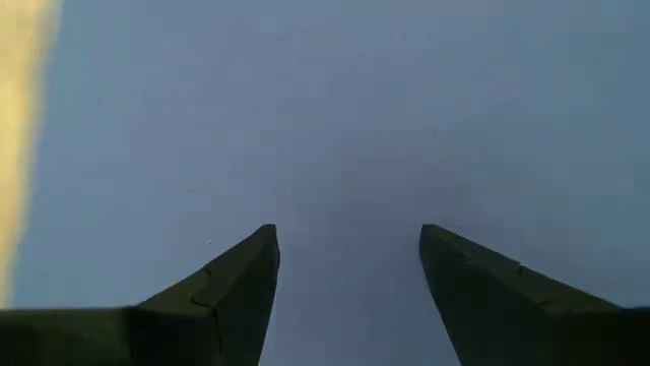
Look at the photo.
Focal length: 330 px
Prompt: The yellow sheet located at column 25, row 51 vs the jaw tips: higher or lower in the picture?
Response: higher

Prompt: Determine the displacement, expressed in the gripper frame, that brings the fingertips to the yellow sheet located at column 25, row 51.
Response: left: 6.5 inches, up: 2.4 inches, forward: 3.4 inches

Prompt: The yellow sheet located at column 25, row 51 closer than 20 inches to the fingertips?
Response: yes

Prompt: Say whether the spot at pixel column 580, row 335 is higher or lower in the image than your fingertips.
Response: lower

